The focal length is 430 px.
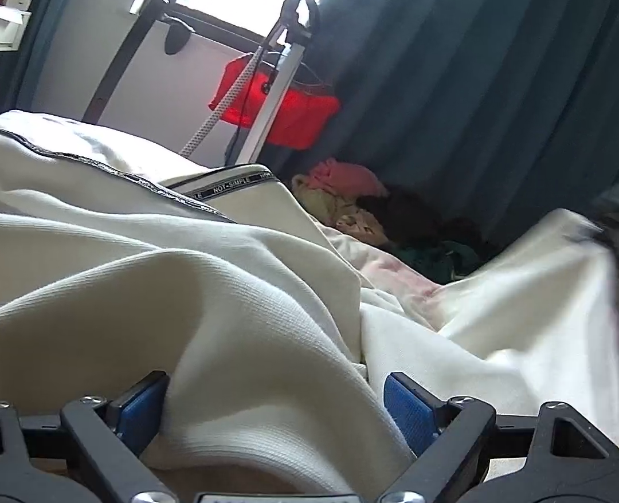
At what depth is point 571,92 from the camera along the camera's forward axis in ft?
5.126

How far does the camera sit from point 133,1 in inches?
53.64

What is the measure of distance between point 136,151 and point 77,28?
1.355 metres

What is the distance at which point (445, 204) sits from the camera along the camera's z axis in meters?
1.713

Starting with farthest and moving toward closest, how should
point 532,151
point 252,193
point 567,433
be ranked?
point 532,151, point 252,193, point 567,433

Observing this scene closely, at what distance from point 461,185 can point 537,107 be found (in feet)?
1.669

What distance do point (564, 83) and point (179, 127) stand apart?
1646mm

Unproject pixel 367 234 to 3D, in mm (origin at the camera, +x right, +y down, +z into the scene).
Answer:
(169, -50, 1247)

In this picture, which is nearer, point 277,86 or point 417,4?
point 277,86

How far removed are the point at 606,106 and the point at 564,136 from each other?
1.065 feet

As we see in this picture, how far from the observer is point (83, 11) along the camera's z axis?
1.335 metres

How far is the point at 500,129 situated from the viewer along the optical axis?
5.258ft

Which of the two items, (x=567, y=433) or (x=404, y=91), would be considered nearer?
(x=567, y=433)

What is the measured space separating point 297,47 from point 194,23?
74.7 cm

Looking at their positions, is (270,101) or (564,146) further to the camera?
(564,146)

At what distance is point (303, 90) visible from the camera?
47.30 inches

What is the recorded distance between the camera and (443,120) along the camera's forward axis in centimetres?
159.0

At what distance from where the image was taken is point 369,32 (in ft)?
4.682

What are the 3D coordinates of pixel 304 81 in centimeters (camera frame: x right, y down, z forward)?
(-0.9, -51.0, 121.0)

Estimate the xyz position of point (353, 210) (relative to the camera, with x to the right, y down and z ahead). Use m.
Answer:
(0.142, -0.133, 1.381)

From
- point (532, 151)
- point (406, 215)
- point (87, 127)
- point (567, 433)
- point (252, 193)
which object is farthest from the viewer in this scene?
point (532, 151)

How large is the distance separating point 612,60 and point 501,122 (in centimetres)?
77.0

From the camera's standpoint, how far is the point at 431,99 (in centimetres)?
155.8
